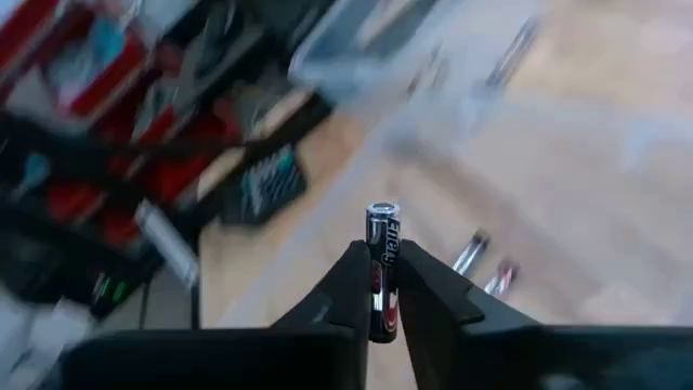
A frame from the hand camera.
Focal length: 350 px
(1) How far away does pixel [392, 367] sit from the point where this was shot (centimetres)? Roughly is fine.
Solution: 30 cm
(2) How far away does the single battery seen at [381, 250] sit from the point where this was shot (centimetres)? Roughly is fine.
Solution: 10 cm
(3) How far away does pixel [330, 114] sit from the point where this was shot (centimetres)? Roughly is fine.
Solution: 60 cm
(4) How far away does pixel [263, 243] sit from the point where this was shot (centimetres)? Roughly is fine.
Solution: 51 cm
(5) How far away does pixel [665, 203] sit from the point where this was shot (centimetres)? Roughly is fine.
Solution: 25 cm
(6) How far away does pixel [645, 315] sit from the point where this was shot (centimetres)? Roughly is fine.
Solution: 23 cm
